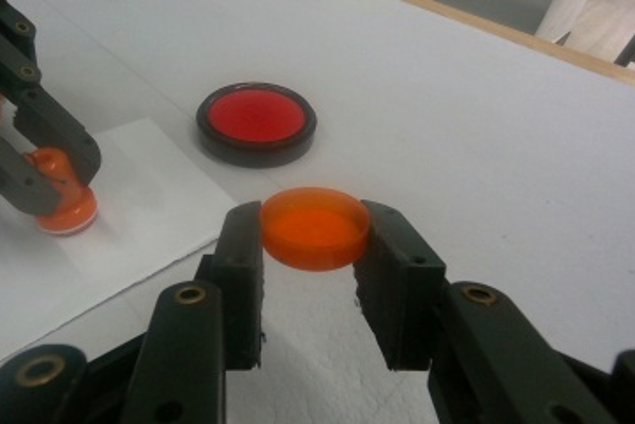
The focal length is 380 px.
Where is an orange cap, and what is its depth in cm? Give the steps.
Pixel: (73, 216)
Edges: (58, 149), (70, 233)
Size in the image = sqrt((70 - 58)^2 + (233 - 149)^2) = 85 px
Actual size ≈ 3.5 cm
Depth = focal length * actual size / size in the image = 380 * 3.5 / 85 = 15.6 cm
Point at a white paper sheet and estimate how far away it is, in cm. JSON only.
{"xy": [2, 280], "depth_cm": 15.1}
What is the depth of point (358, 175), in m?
0.209
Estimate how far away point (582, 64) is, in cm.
36.5
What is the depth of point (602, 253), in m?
0.181
